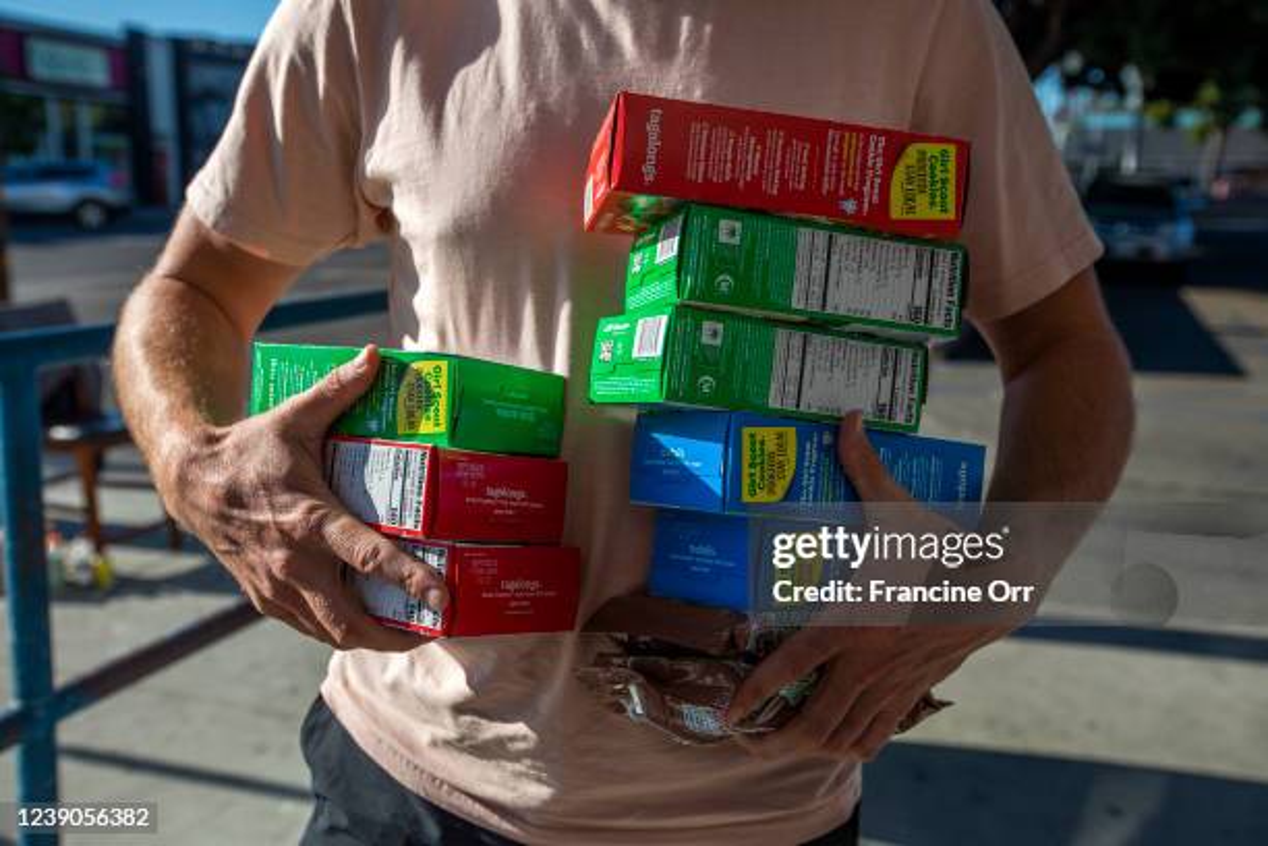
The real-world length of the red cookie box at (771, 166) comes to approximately 7 inches.
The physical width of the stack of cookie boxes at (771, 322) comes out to 7 inches.
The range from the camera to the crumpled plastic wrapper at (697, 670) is 31 inches.
